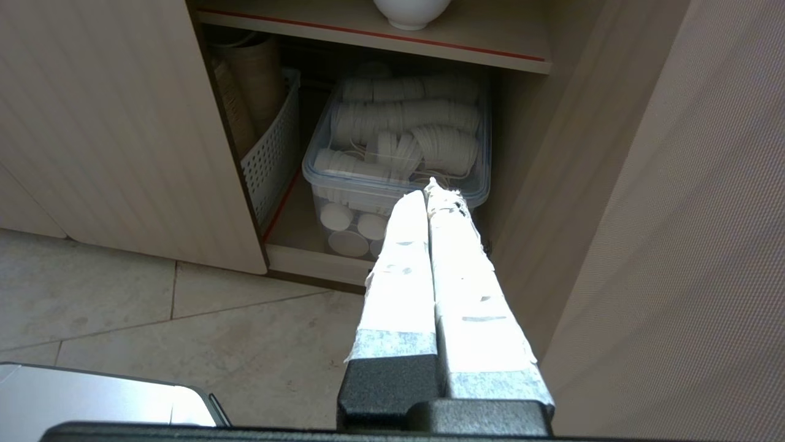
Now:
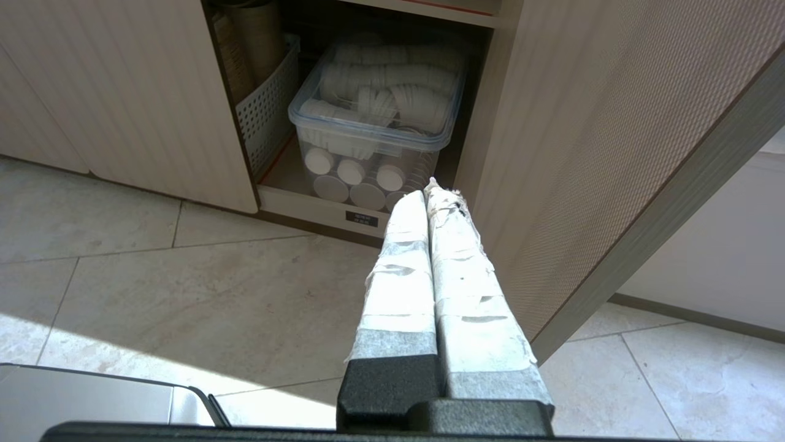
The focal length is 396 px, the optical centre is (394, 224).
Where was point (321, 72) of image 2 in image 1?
[332, 115]
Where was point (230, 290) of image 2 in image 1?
[243, 368]
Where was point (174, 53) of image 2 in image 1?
[169, 117]
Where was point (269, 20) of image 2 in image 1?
[269, 58]
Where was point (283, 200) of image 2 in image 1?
[294, 258]
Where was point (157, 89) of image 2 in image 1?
[148, 154]
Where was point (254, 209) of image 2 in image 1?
[263, 269]
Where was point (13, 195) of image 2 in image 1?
out of view
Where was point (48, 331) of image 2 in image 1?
out of view
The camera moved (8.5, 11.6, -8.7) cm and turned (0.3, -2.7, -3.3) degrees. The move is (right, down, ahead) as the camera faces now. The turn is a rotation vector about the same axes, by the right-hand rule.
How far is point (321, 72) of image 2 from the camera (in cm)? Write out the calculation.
In image 1: (332, 115)
Lens distortion: small
Without the rotation = (332, 115) rotated by (-0.3, 2.7, 3.3) degrees = (357, 115)
Disparity in y = 115 - 72 = 43 px
Pixels from centre = 115 - 224 = -109 px
Depth = (focal length × move down - pixels from centre × move ahead) / disparity = (396 × 11.6 - (-109) × (-8.7)) / 43 = (4593.6 - 948.3) / 43 = 3645.3 / 43 = 84.8 cm
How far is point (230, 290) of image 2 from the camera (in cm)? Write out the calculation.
In image 1: (243, 368)
Lens distortion: small
Without the rotation = (243, 368) rotated by (-0.3, 2.7, 3.3) degrees = (256, 360)
Disparity in y = 360 - 290 = 70 px
Pixels from centre = 360 - 224 = 136 px
Depth = (focal length × move down - pixels from centre × move ahead) / disparity = (396 × 11.6 - 136 × (-8.7)) / 70 = (4593.6 - (-1183.2)) / 70 = 5776.8 / 70 = 82.5 cm
